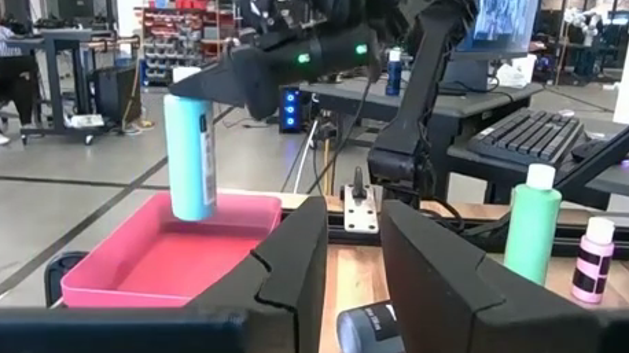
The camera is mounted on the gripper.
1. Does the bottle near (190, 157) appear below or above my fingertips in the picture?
Above.
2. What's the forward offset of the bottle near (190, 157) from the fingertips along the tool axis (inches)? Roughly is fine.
13 in.
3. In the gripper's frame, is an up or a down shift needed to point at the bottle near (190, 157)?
Down.
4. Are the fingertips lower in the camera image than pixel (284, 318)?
No.
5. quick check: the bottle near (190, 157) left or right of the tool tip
Left.
